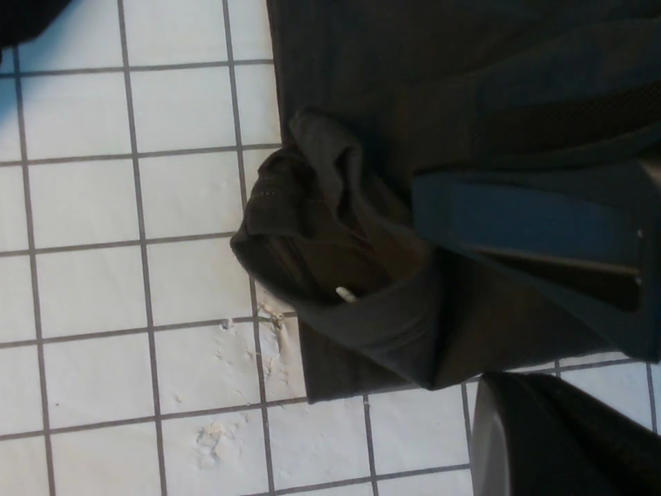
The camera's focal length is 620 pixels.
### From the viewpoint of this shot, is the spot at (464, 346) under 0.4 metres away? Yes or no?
Yes

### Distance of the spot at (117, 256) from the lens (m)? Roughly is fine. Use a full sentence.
The range from the camera to the spot at (117, 256) is 0.27 metres.

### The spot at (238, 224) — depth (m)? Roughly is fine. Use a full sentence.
The estimated depth of the spot at (238, 224) from the camera is 0.28 metres.

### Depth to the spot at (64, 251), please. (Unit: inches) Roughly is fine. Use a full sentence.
The camera is separated from the spot at (64, 251) by 11 inches.

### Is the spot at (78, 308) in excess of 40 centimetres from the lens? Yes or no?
No

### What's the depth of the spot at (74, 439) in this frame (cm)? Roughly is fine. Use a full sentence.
The spot at (74, 439) appears at a camera distance of 27 centimetres.

